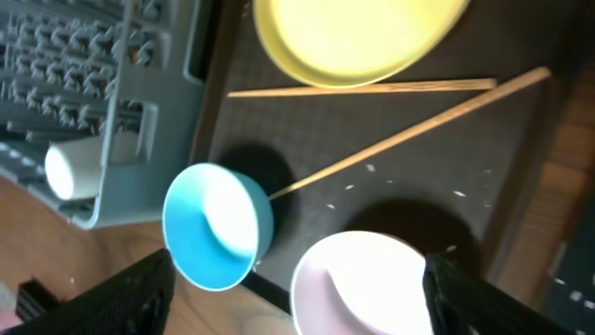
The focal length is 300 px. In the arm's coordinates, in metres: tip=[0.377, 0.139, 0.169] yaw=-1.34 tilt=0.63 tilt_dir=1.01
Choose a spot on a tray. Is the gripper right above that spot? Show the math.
Tray: at (439, 194)
Spot straight below the gripper: (391, 209)
Gap right in the image ≈ 0.036 m
Gap up in the image ≈ 0.014 m
Image right, in the arm's axes = (cos(yaw), sin(yaw)) = (cos(-1.34), sin(-1.34)) = (0.229, -0.973)
Image up, in the arm's axes = (-sin(yaw), cos(yaw)) = (0.973, 0.229)
Move = gap right * image right + gap up * image up = 0.036 * (0.229, -0.973) + 0.014 * (0.973, 0.229) = (0.022, -0.032) m
Goal = tip + move = (0.377, 0.139) + (0.022, -0.032) = (0.399, 0.107) m
Distance to move = sqrt(0.022^2 + (-0.032)^2) = 0.039 m
Lined up (within 0.02 m)? 0.039 >= 0.02, so no
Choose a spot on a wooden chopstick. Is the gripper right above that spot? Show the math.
Wooden chopstick: at (540, 73)
Spot straight below the gripper: (391, 209)
Gap right in the image ≈ 0.099 m
Gap up in the image ≈ 0.098 m
Image right, in the arm's axes = (cos(yaw), sin(yaw)) = (cos(-1.34), sin(-1.34)) = (0.229, -0.973)
Image up, in the arm's axes = (-sin(yaw), cos(yaw)) = (0.973, 0.229)
Move = gap right * image right + gap up * image up = 0.099 * (0.229, -0.973) + 0.098 * (0.973, 0.229) = (0.118, -0.074) m
Goal = tip + move = (0.377, 0.139) + (0.118, -0.074) = (0.495, 0.065) m
Distance to move = sqrt(0.118^2 + (-0.074)^2) = 0.139 m
Lined up (within 0.02 m)? 0.139 >= 0.02, so no
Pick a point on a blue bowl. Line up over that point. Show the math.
Blue bowl: at (218, 212)
Spot straight below the gripper: (391, 209)
Gap right in the image ≈ -0.184 m
Gap up in the image ≈ -0.015 m
Image right, in the arm's axes = (cos(yaw), sin(yaw)) = (cos(-1.34), sin(-1.34)) = (0.229, -0.973)
Image up, in the arm's axes = (-sin(yaw), cos(yaw)) = (0.973, 0.229)
Move = gap right * image right + gap up * image up = -0.184 * (0.229, -0.973) + (-0.015) * (0.973, 0.229) = (-0.057, 0.176) m
Goal = tip + move = (0.377, 0.139) + (-0.057, 0.176) = (0.320, 0.315) m
Distance to move = sqrt((-0.057)^2 + 0.176^2) = 0.185 m
Lined up before moving (within 0.02 m)? 0.185 >= 0.02, so no
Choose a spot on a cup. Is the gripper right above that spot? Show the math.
Cup: at (72, 156)
Spot straight below the gripper: (391, 209)
Gap right in the image ≈ -0.286 m
Gap up in the image ≈ 0.045 m
Image right, in the arm's axes = (cos(yaw), sin(yaw)) = (cos(-1.34), sin(-1.34)) = (0.229, -0.973)
Image up, in the arm's axes = (-sin(yaw), cos(yaw)) = (0.973, 0.229)
Move = gap right * image right + gap up * image up = -0.286 * (0.229, -0.973) + 0.045 * (0.973, 0.229) = (-0.022, 0.289) m
Goal = tip + move = (0.377, 0.139) + (-0.022, 0.289) = (0.355, 0.428) m
Distance to move = sqrt((-0.022)^2 + 0.289^2) = 0.290 m
Lined up (within 0.02 m)? 0.290 >= 0.02, so no
